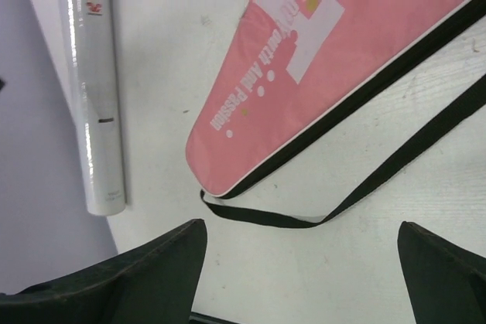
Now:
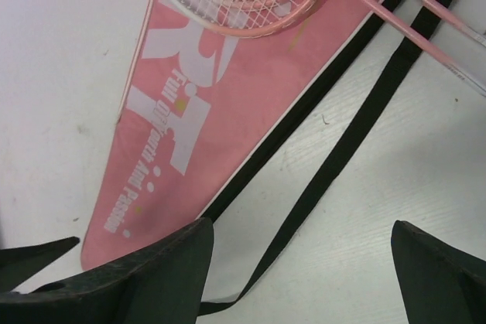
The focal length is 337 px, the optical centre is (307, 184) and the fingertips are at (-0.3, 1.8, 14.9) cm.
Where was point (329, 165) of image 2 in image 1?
[463, 102]
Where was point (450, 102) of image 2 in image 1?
out of view
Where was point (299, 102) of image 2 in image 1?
[449, 19]
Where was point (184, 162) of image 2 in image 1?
[302, 69]
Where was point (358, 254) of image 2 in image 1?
[467, 208]
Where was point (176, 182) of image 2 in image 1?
[288, 91]
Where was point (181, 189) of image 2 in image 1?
[291, 98]
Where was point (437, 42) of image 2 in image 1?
out of view
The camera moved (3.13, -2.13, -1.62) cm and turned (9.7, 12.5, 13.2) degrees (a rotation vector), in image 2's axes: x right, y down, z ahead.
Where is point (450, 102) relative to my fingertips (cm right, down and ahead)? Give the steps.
Same point in image 1: out of view, so can't triangulate
Depth by eye ≈ 27.0 cm
Right of the camera = (x - centre x) × depth / focal length = (450 - 307) × 27.0 / 337 = 11.5 cm
Down from the camera = (y - centre y) × depth / focal length = (102 - 184) × 27.0 / 337 = -6.6 cm
Offset = (right, down, depth) - fingertips = (11.5, -6.6, 27.0) - (-0.3, 1.8, 14.9) = (11.8, -8.4, 12.1) cm
Between the fingers? no
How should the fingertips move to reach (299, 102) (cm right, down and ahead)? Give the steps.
Same point in image 1: (449, 19)
Lens distortion: small
Corrected for the turn = (449, 19) rotated by (-9.7, -12.5, -13.2) degrees = (333, 75)
Shift in x = 333 - 299 = 34 px
Pixels from centre = 333 - 307 = 26 px
Depth = (focal length × move right - pixels from centre × move ahead) / shift = (337 × 3.13 - 26 × (-1.62)) / 34 = (1054.81 - (-42.12)) / 34 = 1096.93 / 34 = 32.3 cm
Right of the camera = (x - centre x) × depth / focal length = (299 - 307) × 32.3 / 337 = -0.8 cm
Down from the camera = (y - centre y) × depth / focal length = (102 - 184) × 32.3 / 337 = -7.9 cm
Offset = (right, down, depth) - fingertips = (-0.8, -7.9, 32.3) - (-0.3, 1.8, 14.9) = (-0.5, -9.7, 17.4) cm
Between the fingers? no
